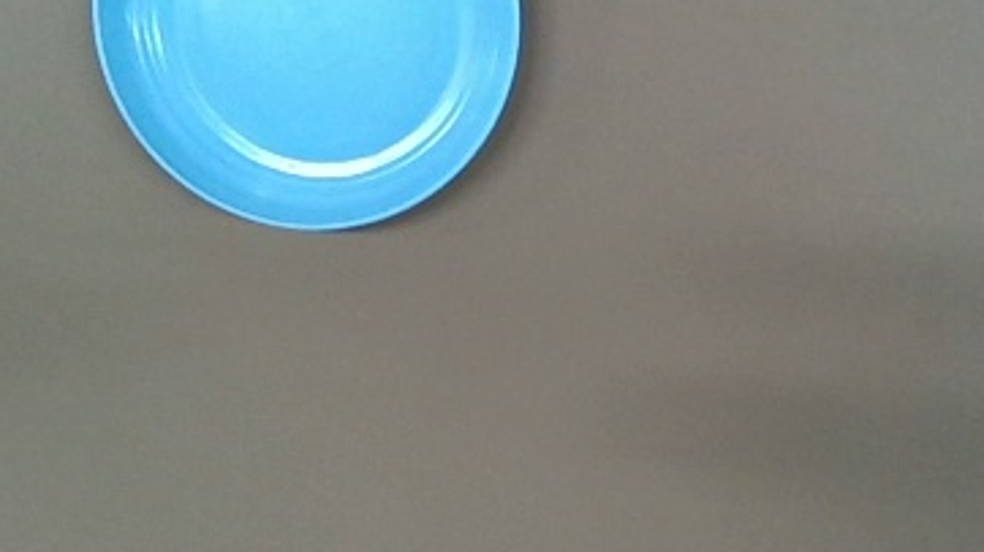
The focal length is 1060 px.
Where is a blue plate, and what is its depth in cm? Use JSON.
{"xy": [305, 6], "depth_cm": 50.6}
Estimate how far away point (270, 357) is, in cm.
54.6
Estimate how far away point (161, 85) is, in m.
0.505
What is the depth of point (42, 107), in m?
0.520
